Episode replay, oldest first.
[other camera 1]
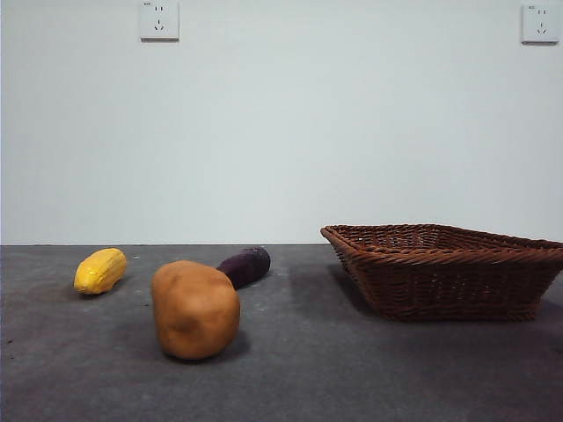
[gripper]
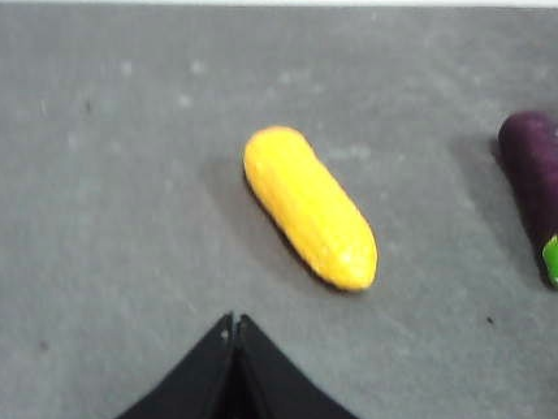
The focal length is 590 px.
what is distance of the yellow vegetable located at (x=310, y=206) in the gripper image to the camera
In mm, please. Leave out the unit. 319
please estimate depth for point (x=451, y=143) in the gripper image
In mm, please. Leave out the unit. 463
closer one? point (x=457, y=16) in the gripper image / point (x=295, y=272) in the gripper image point (x=295, y=272) in the gripper image
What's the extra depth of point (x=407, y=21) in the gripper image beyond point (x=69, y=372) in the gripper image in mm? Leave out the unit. 436
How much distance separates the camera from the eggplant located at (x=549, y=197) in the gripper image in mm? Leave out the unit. 363
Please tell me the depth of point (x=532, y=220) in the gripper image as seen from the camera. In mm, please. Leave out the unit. 375
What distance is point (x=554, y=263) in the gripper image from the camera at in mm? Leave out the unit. 332
